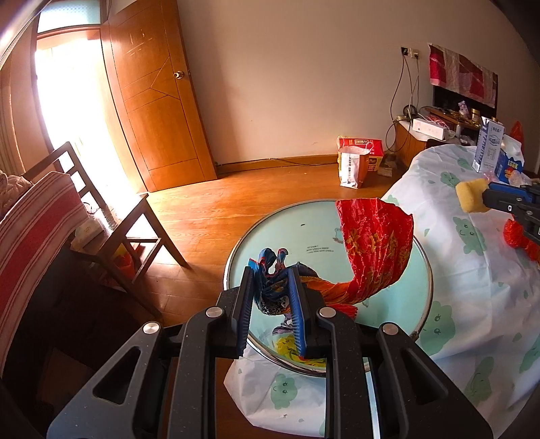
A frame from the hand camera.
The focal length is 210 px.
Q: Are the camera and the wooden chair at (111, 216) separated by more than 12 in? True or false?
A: True.
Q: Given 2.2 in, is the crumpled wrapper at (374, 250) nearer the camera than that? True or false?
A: False.
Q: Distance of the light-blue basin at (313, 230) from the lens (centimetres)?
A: 30.3 cm.
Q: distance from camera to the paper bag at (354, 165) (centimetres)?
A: 125.2 cm.
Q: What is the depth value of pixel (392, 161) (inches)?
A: 59.3 in.
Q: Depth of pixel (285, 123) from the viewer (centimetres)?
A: 151.5 cm.
